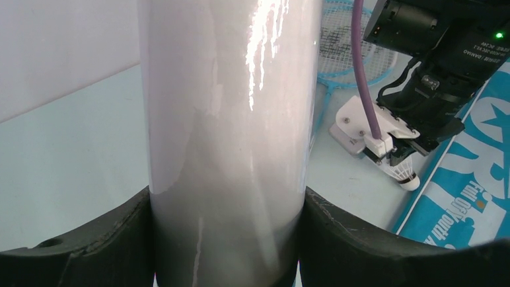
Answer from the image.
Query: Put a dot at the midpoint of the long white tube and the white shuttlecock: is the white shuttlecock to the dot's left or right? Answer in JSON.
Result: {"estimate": "right"}
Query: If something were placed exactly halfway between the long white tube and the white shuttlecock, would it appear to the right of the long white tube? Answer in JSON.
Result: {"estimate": "yes"}
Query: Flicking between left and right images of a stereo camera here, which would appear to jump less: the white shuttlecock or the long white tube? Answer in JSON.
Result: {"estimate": "the white shuttlecock"}
